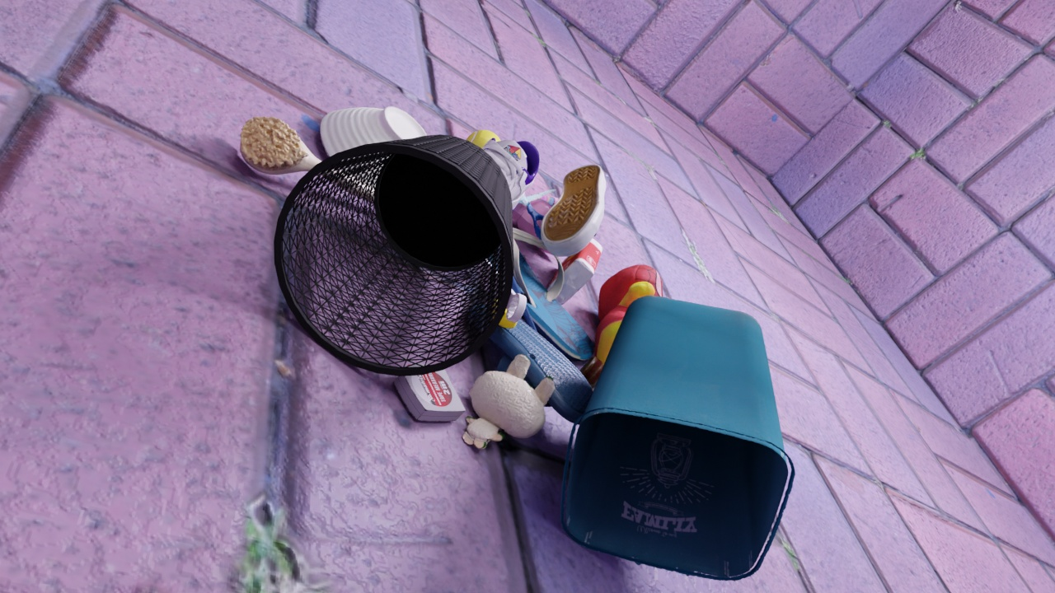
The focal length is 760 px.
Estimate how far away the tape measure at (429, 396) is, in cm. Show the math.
Opposite edges: (394, 381), (465, 411)
Physical size across the line of sight ≈ 7.7 cm
Apparent size = √((465 − 394)² + (411 − 381)²) = 77 px
Distance from the camera = focal length × physical size / apparent size = 760 × 7.7 / 77 = 76.0 cm
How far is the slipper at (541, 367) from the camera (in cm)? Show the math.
Opposite edges: (492, 335), (590, 398)
Physical size across the line of sight ≈ 13.5 cm
Apparent size = √((590 − 492)² + (398 − 335)²) = 117 px
Distance from the camera = focal length × physical size / apparent size = 760 × 13.5 / 117 = 87.7 cm
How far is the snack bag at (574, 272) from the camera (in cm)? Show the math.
Opposite edges: (546, 296), (601, 245)
Physical size across the line of sight ≈ 11.3 cm
Apparent size = √((601 − 546)² + (296 − 245)²) = 75 px
Distance from the camera = focal length × physical size / apparent size = 760 × 11.3 / 75 = 114.5 cm
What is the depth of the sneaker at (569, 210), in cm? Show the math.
Opposite edges: (600, 167), (553, 255)
Physical size across the line of sight ≈ 14.8 cm
Apparent size = √((600 − 553)² + (255 − 167)²) = 100 px
Distance from the camera = focal length × physical size / apparent size = 760 × 14.8 / 100 = 112.5 cm
